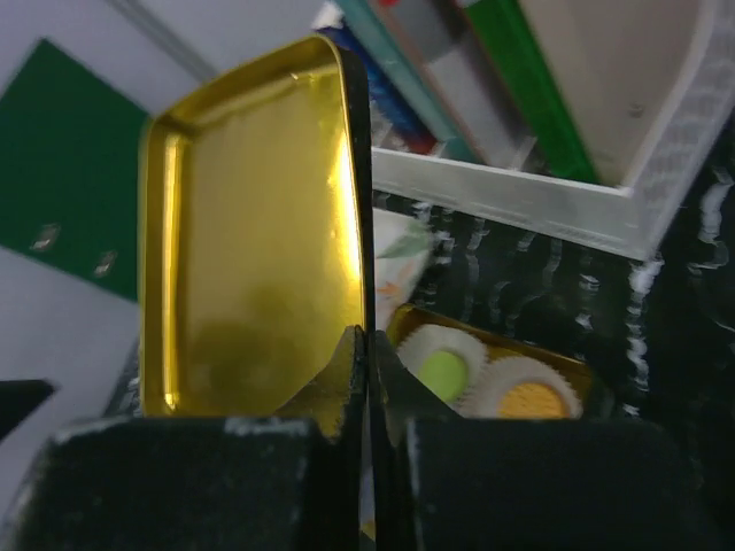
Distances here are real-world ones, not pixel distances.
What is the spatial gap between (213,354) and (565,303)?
0.880 ft

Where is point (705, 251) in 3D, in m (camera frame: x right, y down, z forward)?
(0.235, -0.020, 0.313)

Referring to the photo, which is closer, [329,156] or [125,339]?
[329,156]

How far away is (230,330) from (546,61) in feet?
0.692

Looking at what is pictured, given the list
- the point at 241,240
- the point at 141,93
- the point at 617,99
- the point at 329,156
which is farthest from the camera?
the point at 141,93

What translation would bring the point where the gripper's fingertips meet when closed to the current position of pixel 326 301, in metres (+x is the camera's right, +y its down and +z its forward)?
(-0.016, -0.011, 0.023)

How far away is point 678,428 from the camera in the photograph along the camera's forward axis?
0.280 m

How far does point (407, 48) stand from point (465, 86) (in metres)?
0.045

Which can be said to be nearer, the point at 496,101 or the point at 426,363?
the point at 496,101

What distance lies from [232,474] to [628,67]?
28.6 cm

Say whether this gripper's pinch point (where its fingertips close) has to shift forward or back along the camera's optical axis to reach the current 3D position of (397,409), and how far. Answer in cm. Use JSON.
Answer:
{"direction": "back", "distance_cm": 6.9}

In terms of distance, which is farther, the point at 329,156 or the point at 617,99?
the point at 617,99

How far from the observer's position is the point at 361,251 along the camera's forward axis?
14.5 cm

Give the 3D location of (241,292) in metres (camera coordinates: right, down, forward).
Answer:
(-0.061, 0.006, 0.212)

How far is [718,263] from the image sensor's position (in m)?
0.305

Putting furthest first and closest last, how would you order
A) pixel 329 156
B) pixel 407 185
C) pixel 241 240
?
pixel 407 185 > pixel 241 240 > pixel 329 156

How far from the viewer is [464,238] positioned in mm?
443

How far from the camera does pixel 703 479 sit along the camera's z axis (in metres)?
0.263

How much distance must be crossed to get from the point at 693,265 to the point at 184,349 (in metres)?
0.339

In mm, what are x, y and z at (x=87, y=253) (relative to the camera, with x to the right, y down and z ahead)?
(-411, -40, 644)

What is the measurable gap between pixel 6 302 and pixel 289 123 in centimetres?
68.6

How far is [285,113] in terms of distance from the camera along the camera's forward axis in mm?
196

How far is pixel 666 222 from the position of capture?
334 mm

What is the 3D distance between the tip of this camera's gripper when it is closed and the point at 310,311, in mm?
37

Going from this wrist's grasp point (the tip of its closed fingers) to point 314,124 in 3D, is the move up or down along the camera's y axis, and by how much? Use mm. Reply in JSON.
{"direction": "up", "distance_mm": 83}

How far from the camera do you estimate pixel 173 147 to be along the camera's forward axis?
9.51 inches

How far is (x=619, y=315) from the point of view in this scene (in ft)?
1.079
